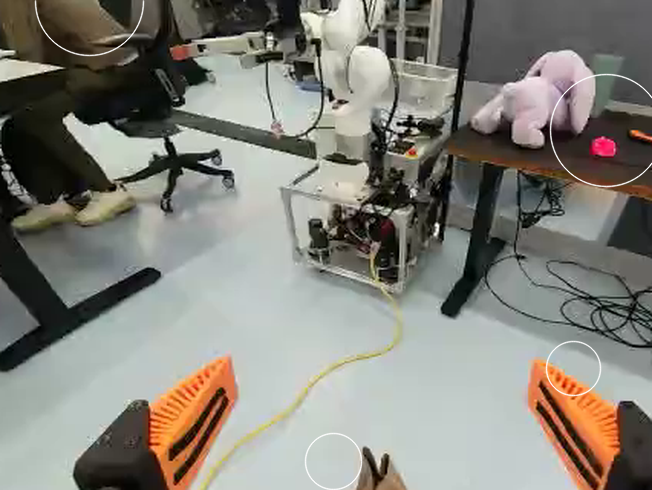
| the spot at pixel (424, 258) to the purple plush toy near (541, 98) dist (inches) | 32.5 |
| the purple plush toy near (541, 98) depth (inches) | 36.9 |
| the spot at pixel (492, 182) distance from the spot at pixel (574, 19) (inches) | 25.1 |
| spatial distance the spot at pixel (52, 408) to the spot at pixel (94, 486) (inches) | 54.5 |
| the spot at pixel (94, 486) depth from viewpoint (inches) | 4.5 |
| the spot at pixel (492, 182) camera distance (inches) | 47.2 |
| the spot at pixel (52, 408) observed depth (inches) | 46.7 |
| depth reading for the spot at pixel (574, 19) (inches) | 48.2 |
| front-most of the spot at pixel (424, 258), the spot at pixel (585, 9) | spot at pixel (585, 9) |
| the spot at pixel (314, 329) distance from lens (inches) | 52.3 |
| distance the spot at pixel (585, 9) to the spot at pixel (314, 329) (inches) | 56.7 |
